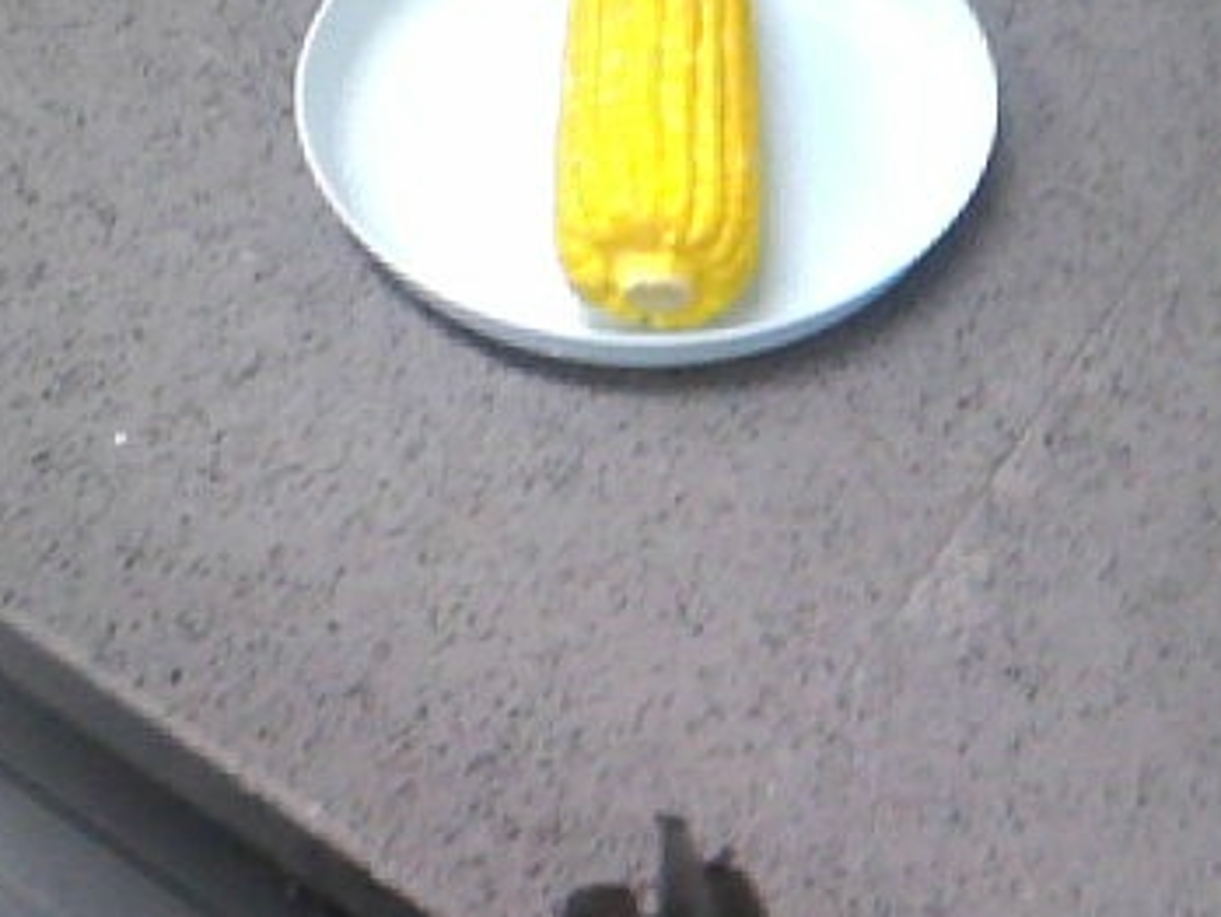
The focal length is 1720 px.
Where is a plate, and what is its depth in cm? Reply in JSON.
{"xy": [439, 92], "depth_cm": 47.6}
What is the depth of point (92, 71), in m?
0.484
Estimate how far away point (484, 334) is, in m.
0.431
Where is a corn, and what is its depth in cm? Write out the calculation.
Position in the image: (659, 57)
Endpoints: (565, 57), (757, 57)
Span in pixels = 757 - 565 = 192 px
True span ≈ 4.8 cm
Depth = focal length · true span / span in pixels = 1720 · 4.8 / 192 = 43.0 cm
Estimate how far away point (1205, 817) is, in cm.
36.1
